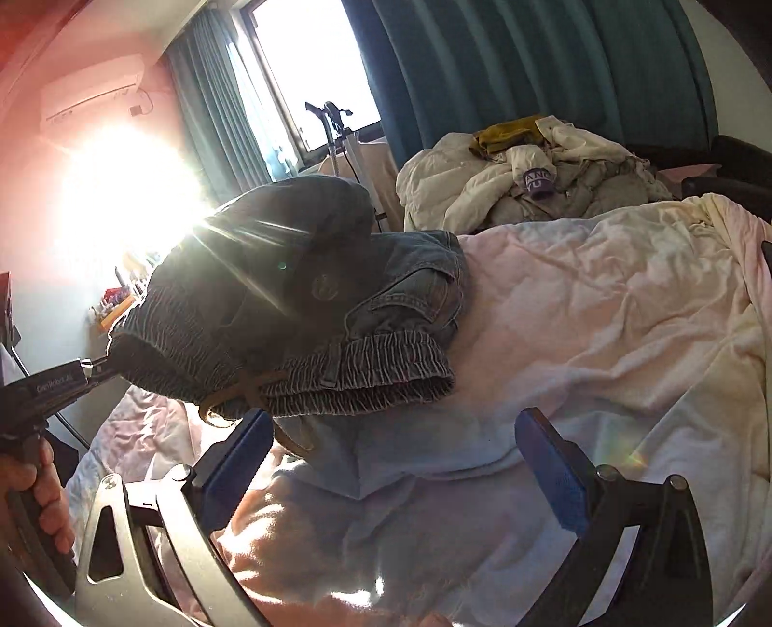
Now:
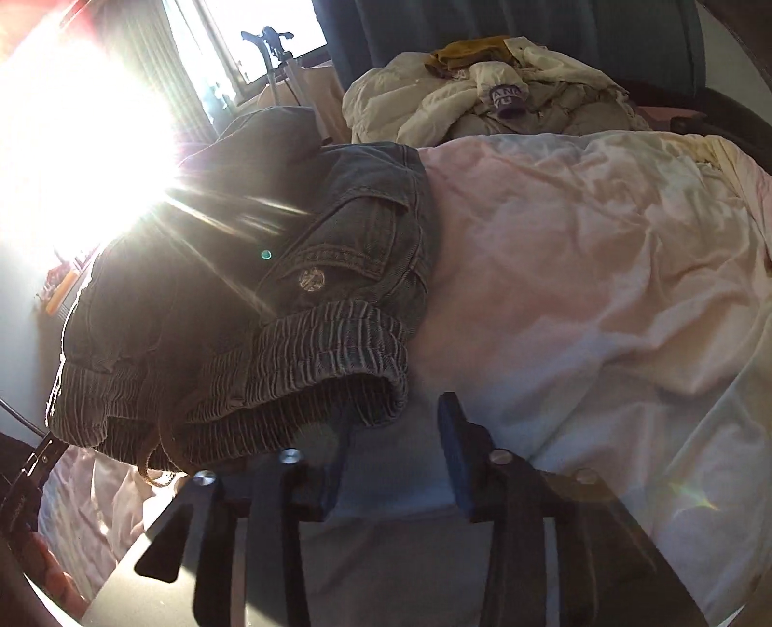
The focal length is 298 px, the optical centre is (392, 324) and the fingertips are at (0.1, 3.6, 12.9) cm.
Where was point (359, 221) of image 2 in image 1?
[426, 283]
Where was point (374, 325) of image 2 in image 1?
[436, 349]
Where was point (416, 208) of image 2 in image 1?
[459, 279]
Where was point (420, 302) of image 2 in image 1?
[453, 343]
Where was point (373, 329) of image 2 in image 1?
[436, 351]
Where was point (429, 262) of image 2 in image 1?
[463, 318]
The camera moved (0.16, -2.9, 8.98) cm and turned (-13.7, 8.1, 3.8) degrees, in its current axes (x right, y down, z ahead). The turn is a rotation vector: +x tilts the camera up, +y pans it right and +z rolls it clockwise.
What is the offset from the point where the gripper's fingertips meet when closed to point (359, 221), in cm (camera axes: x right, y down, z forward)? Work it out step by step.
In image 1: (426, 283)
Lens distortion: too large to triangulate
Depth ≈ 16.7 cm
Right of the camera ≈ -1.9 cm
Down from the camera ≈ -6.1 cm
Offset = (right, down, depth) − fingertips = (-1.9, -6.1, 16.7) − (0.1, 3.6, 12.9) = (-2.0, -9.7, 3.8) cm
Would closing now pinch that exact spot? no
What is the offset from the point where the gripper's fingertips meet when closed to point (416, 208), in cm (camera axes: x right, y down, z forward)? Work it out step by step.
In image 1: (459, 279)
Lens distortion: small
Without the rotation = (459, 279) rotated by (13.7, -8.1, -3.8) degrees = (413, 200)
Parallax in y = 200 − 208 = -8 px, too small to triangulate
Depth ≈ 19.1 cm
Right of the camera ≈ 1.7 cm
Down from the camera ≈ -7.9 cm
Offset = (right, down, depth) − fingertips = (1.7, -7.9, 19.1) − (0.1, 3.6, 12.9) = (1.6, -11.5, 6.2) cm
Would closing now pinch that exact spot? no
